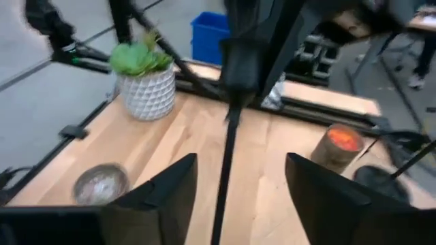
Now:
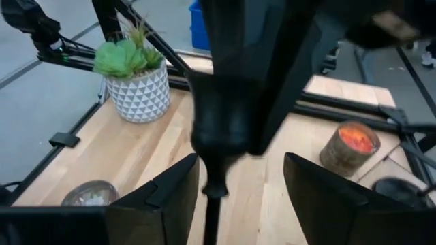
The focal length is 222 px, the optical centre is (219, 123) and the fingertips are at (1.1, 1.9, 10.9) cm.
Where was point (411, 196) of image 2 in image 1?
[386, 179]
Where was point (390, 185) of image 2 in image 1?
[369, 171]
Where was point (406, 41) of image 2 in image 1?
[361, 38]
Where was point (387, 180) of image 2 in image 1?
[367, 168]
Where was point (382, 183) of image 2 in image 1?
[362, 170]
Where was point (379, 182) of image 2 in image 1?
[359, 169]
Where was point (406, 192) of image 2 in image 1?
[382, 176]
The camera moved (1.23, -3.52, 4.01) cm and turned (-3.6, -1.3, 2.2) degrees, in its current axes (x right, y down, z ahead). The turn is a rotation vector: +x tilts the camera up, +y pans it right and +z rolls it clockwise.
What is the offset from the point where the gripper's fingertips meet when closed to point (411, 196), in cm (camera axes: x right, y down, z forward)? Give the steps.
In image 1: (386, 179)
Lens distortion: small
Without the rotation = (386, 179) rotated by (3.6, 1.3, -2.2) degrees = (394, 159)
Parallax in y = 159 - 196 = -37 px
Pixels from centre = 159 - 123 = 36 px
Depth = (focal length * move down - pixels from centre * move ahead) / parallax = (222 * (-3.52) - 36 * 4.01) / (-37) = (-781.44 - 144.36) / (-37) = -925.8 / (-37) = 25.0 cm
Right of the camera: about 21.9 cm
Down from the camera: about 8.3 cm
From the fingertips = (right, down, depth) - fingertips = (21.9, 8.3, 25.0) - (1.1, 1.9, 10.9) = (20.8, 6.4, 14.1) cm
Would closing now pinch that exact spot? no
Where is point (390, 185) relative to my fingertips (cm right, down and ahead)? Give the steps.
In image 1: (369, 171)
Lens distortion: small
Without the rotation = (369, 171) rotated by (3.6, 1.3, -2.2) degrees = (376, 151)
Parallax in y = 151 - 185 = -34 px
Pixels from centre = 151 - 123 = 28 px
Depth = (focal length * move down - pixels from centre * move ahead) / parallax = (222 * (-3.52) - 28 * 4.01) / (-34) = (-781.44 - 112.28) / (-34) = -893.72 / (-34) = 26.3 cm
Right of the camera: about 20.6 cm
Down from the camera: about 7.4 cm
From the fingertips = (right, down, depth) - fingertips = (20.6, 7.4, 26.3) - (1.1, 1.9, 10.9) = (19.5, 5.5, 15.4) cm
Would closing now pinch that exact spot? no
